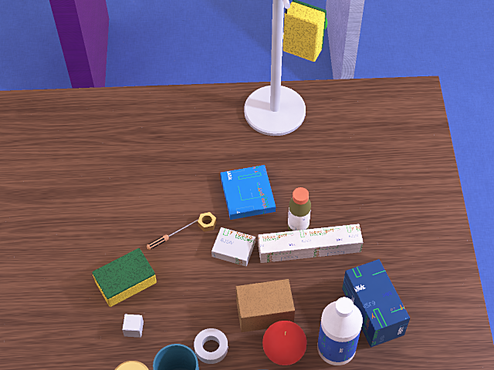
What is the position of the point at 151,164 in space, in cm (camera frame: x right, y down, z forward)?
(-19.8, -4.2, 186.5)

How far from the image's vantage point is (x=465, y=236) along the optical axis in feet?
5.79

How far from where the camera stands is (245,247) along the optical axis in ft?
5.67

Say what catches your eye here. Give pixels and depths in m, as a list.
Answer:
- box (233, 247): 1.729 m

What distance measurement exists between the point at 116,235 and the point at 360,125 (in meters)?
0.57

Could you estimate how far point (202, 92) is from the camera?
1.97 metres

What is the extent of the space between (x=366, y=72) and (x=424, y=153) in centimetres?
131.9

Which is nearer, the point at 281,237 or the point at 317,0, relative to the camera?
the point at 281,237

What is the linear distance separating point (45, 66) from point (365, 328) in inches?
75.80

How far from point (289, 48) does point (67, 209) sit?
561 millimetres

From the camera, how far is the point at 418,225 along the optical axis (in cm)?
178.0

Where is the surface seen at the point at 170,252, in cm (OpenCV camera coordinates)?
(-14.8, 13.2, 175.0)

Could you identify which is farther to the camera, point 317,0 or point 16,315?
point 317,0

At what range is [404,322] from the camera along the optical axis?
5.235 feet

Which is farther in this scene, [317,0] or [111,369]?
[317,0]

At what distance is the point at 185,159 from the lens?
1.87 metres

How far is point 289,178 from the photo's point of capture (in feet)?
6.05

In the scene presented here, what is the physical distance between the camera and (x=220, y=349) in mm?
1617
